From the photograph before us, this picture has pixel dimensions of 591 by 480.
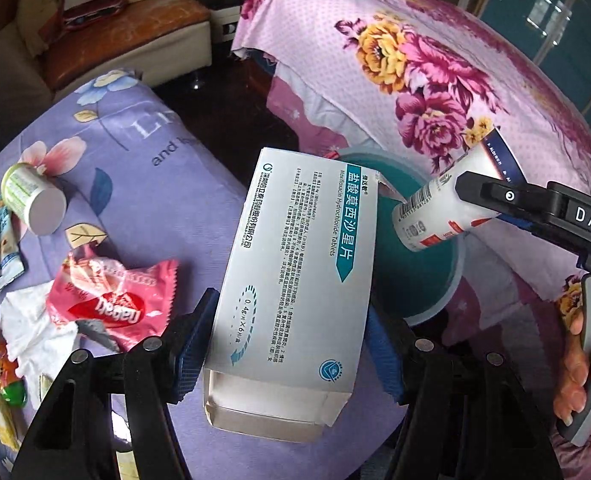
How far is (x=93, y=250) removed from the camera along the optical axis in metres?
0.161

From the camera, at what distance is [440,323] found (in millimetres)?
554

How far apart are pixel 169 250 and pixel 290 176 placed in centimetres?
12.7

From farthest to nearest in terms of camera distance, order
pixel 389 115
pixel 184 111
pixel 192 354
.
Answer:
pixel 184 111 > pixel 389 115 > pixel 192 354

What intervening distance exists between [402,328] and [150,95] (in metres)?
0.364

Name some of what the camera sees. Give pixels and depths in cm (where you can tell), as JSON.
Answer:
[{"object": "crumpled tissue", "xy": [34, 326]}, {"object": "yogurt cup", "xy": [448, 211], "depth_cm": 15.7}, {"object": "pink floral cover", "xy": [443, 79], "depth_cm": 29.2}, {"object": "teal bin", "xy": [439, 284], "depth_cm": 29.7}, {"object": "purple flowered desk", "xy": [132, 190], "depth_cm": 20.8}, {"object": "pink snack wrapper", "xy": [111, 301], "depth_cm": 14.8}]

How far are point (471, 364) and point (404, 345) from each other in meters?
0.028

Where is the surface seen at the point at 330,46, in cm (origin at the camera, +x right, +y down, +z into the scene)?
(6.7, -35.4, 38.4)

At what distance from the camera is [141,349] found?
0.069 meters

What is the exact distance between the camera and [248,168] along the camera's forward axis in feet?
2.842

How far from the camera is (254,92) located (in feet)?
2.522

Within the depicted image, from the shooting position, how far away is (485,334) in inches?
18.02

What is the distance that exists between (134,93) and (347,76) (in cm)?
36.1

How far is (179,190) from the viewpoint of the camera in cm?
21.4

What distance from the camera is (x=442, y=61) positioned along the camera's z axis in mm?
286

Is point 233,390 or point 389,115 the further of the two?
point 389,115

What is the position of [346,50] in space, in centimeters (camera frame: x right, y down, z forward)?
(9.4, -33.5, 37.0)
